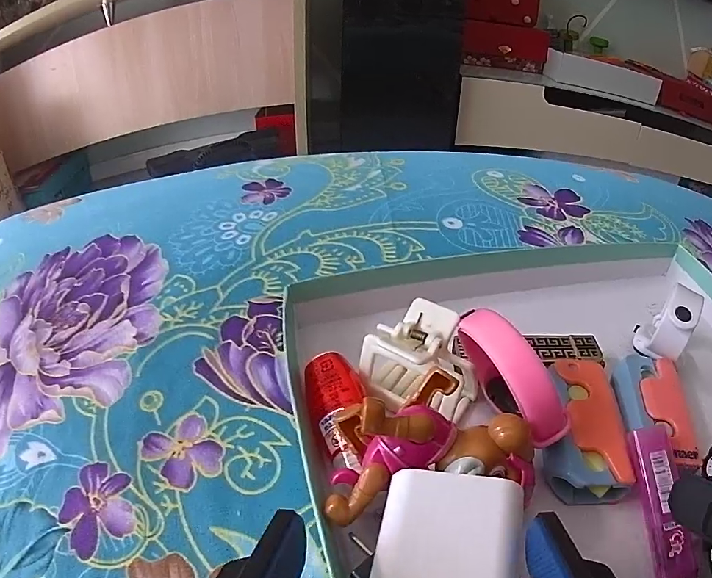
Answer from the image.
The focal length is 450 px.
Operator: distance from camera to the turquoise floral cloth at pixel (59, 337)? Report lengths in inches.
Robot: 10.5 inches
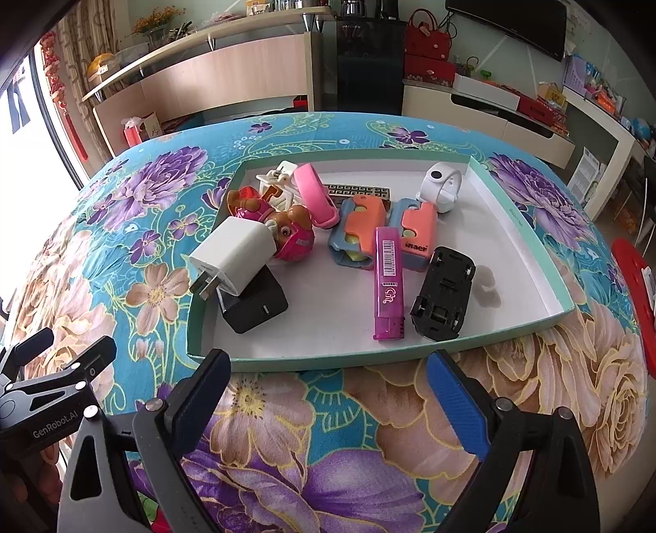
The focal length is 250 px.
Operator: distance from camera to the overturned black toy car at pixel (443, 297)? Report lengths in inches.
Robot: 6.0 inches
